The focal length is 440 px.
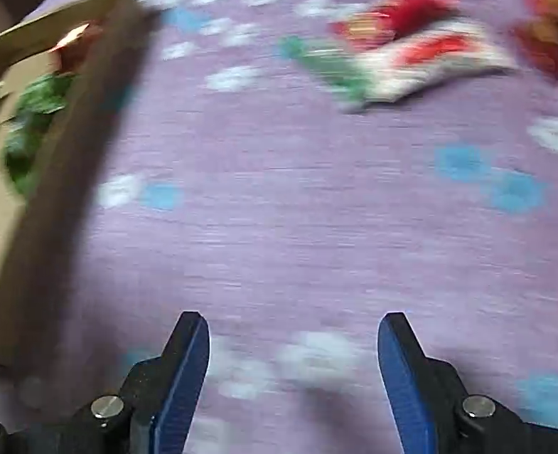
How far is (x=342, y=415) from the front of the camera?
14.6cm

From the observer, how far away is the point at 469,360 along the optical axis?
0.14 metres

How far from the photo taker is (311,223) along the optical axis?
0.19 metres

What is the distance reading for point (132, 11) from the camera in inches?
11.75

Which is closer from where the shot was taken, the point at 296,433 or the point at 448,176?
the point at 296,433

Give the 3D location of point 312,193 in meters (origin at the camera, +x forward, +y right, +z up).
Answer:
(0.195, 0.015, 0.015)

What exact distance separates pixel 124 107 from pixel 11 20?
1224 millimetres

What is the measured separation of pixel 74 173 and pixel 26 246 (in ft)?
0.20

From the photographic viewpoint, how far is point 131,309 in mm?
195

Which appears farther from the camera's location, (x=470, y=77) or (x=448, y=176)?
(x=470, y=77)

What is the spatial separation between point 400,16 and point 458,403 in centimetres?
20.4

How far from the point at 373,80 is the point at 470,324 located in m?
0.13

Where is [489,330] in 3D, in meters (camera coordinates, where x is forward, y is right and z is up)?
(0.143, 0.076, -0.038)

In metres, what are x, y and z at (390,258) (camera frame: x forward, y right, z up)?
(0.169, 0.044, -0.013)

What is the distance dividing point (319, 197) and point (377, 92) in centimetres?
6.1

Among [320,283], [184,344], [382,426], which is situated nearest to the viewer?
[184,344]

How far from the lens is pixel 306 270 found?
178 millimetres

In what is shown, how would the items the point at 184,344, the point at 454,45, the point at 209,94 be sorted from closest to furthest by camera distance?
1. the point at 184,344
2. the point at 454,45
3. the point at 209,94

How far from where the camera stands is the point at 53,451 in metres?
0.07

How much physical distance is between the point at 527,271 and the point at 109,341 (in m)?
0.18

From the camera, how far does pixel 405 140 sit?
19.2cm

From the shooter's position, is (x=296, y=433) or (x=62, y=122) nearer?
(x=296, y=433)

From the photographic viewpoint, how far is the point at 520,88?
0.607ft
